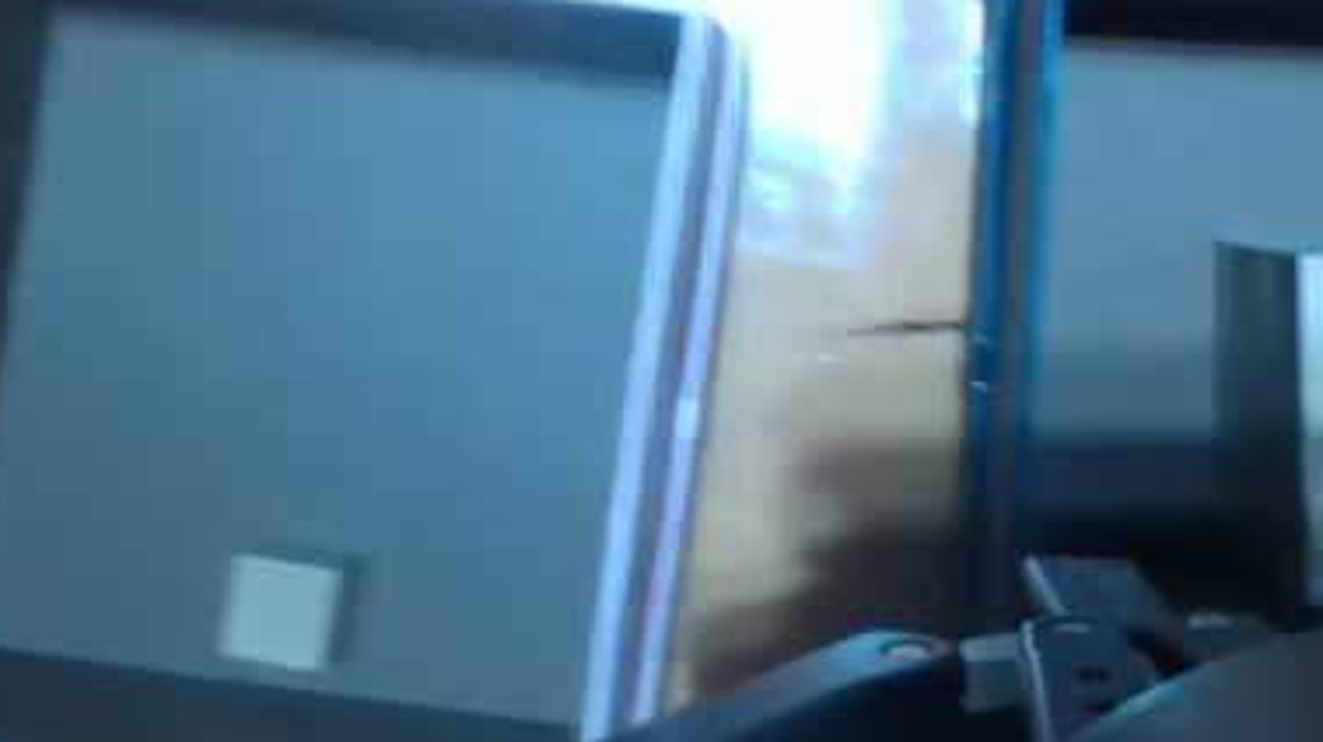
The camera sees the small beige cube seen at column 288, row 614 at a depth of 30.8 cm.
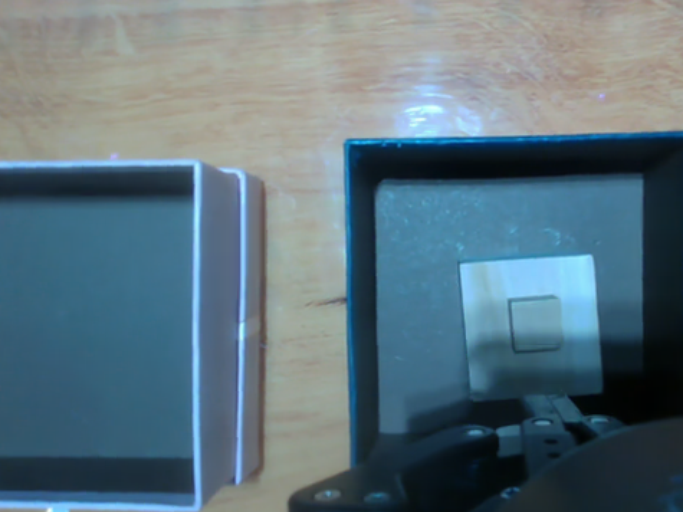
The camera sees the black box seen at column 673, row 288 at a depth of 29.6 cm.
